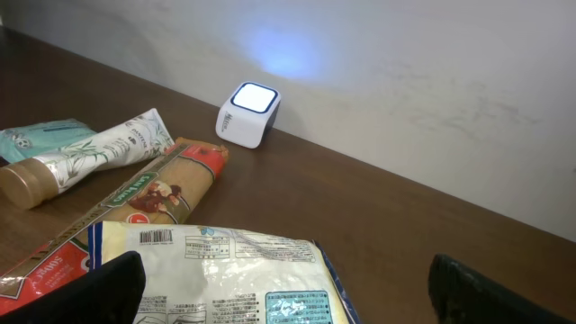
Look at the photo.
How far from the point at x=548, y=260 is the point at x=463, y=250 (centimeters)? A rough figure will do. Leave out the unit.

17

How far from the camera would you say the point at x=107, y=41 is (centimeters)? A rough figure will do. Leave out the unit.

73

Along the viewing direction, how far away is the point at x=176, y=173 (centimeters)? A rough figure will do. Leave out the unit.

37

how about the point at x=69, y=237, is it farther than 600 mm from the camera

no

